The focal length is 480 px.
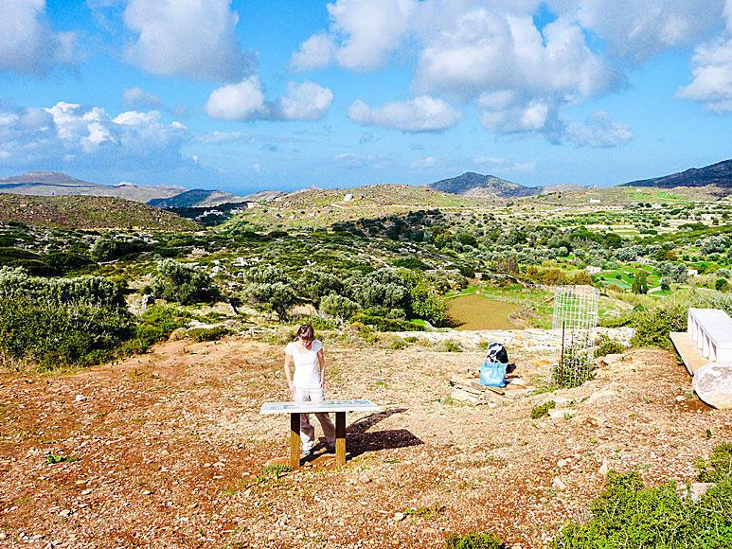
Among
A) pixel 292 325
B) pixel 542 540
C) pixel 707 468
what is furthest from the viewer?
pixel 292 325

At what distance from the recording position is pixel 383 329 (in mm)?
16253

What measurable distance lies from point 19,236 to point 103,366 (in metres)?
42.6

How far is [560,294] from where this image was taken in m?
11.9

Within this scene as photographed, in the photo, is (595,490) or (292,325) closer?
(595,490)

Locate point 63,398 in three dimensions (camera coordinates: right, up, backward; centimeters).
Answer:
(-486, -201, -764)

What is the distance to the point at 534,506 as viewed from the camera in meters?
4.26

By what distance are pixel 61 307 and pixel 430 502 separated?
428 inches

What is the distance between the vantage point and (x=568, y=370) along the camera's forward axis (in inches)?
374

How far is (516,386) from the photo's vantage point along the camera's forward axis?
9225 millimetres

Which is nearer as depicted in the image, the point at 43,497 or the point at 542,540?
the point at 542,540

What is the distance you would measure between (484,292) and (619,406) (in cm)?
2456

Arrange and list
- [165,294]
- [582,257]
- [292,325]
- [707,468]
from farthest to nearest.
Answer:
1. [582,257]
2. [165,294]
3. [292,325]
4. [707,468]

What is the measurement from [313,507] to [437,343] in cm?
981

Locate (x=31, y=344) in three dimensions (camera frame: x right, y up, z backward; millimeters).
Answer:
(-6811, -1420, -9668)

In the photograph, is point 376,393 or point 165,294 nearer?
point 376,393

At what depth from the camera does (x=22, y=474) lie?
5148 millimetres

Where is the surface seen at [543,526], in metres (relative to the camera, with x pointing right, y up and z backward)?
(1.46, -2.09, -3.95)

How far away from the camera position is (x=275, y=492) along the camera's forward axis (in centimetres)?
478

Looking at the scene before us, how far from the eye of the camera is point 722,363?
637cm

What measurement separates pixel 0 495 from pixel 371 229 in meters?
73.3

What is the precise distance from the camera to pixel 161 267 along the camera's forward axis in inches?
798

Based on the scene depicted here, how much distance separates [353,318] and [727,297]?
11.6 metres
